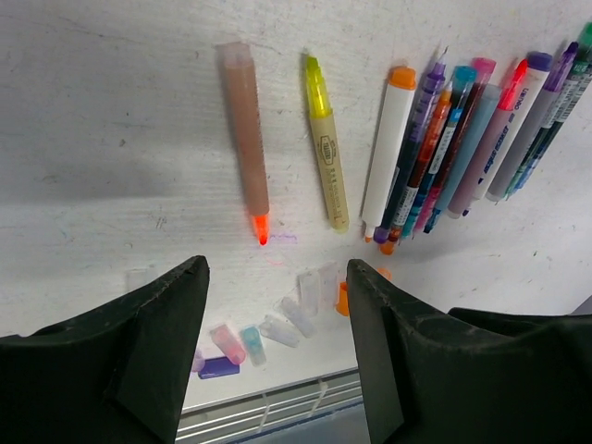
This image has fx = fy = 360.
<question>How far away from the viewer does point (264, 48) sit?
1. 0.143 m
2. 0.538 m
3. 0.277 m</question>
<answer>1</answer>
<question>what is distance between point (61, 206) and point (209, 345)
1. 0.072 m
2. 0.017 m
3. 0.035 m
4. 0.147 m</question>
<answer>4</answer>
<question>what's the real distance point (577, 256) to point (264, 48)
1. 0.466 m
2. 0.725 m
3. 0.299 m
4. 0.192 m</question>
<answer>1</answer>
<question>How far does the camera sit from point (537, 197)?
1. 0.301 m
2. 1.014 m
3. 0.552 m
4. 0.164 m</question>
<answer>1</answer>
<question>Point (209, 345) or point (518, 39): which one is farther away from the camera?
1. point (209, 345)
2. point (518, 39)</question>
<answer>1</answer>
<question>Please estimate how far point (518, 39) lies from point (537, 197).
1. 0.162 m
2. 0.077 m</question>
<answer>1</answer>
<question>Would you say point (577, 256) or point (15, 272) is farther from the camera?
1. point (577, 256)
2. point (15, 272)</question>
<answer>1</answer>
